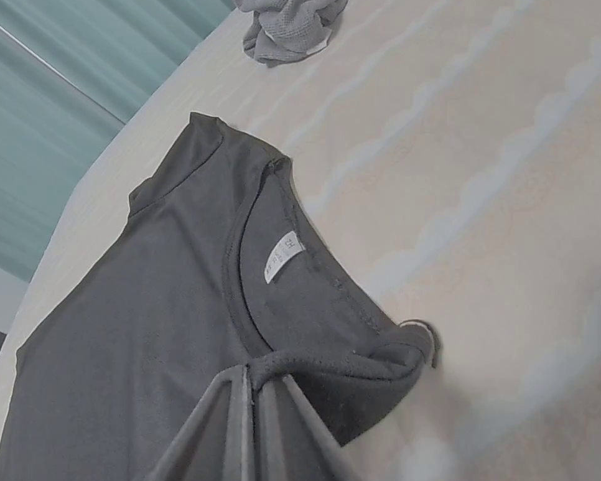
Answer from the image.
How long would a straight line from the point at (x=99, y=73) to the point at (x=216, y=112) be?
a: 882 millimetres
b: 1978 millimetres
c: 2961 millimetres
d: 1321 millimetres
d

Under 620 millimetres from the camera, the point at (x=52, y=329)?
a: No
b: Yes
b

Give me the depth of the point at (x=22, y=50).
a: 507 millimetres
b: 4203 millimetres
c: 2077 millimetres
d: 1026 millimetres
d

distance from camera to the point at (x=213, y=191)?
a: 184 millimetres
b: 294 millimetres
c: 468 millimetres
b

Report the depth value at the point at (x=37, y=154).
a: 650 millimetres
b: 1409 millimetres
b

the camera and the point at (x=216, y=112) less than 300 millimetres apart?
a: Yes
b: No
b

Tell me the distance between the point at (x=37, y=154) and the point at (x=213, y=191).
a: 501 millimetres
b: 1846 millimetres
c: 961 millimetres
b

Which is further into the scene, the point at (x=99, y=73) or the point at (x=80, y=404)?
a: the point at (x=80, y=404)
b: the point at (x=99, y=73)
b

